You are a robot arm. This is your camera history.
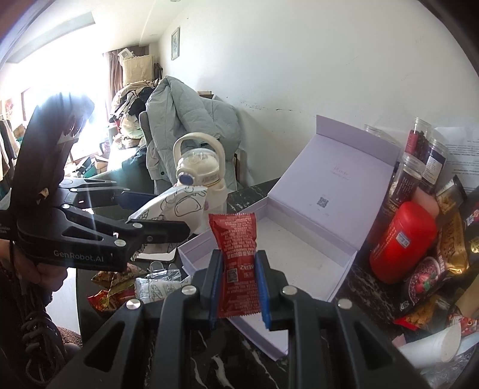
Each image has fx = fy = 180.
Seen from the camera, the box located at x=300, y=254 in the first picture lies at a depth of 34.4 cm.
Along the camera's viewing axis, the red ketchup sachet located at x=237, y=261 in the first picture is 11.9 cm out.
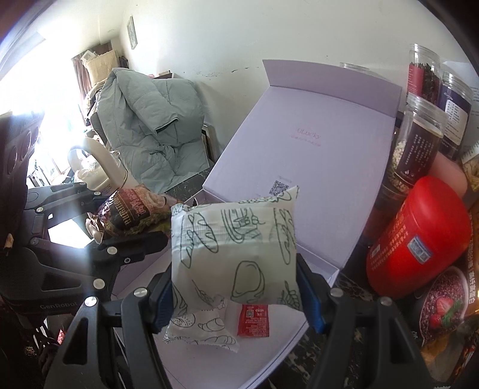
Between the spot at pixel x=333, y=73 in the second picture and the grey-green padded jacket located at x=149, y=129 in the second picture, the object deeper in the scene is the grey-green padded jacket located at x=149, y=129 in the second picture.
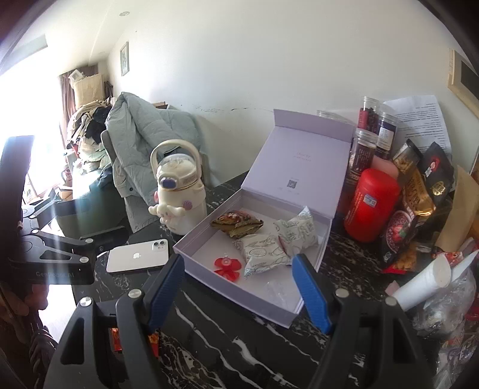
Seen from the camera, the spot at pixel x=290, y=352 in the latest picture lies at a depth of 19.9 cm.
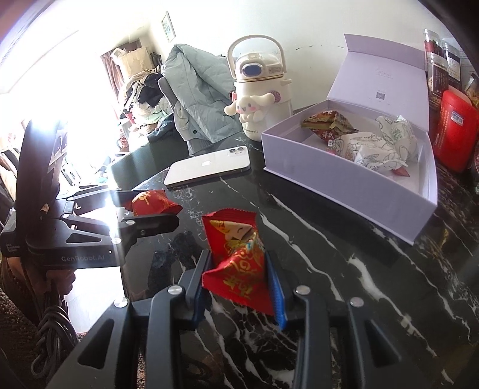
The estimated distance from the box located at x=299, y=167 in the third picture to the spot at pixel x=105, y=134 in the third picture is 84.5 cm.
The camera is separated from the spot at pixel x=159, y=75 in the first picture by 217.5 cm.
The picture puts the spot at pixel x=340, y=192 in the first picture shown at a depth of 33.6 cm.
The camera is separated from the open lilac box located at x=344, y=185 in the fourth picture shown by 17.3 cm.
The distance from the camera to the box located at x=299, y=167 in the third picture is 41.6 cm.
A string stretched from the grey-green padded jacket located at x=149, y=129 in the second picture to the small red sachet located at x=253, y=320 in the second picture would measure 74.9 cm.
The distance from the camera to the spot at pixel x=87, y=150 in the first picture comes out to 257.8 cm.
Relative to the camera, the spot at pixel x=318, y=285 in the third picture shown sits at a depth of 8.0 cm.
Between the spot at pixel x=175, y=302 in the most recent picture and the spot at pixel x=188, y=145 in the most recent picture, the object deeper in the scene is the spot at pixel x=188, y=145 in the most recent picture.
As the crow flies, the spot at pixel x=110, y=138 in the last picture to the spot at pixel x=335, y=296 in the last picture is 388.3 cm.
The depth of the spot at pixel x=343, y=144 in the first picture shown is 38.5 cm.
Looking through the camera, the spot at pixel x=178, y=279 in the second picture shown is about 8.4 cm away.
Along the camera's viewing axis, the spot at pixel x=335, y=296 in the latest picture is 12.7 cm out.
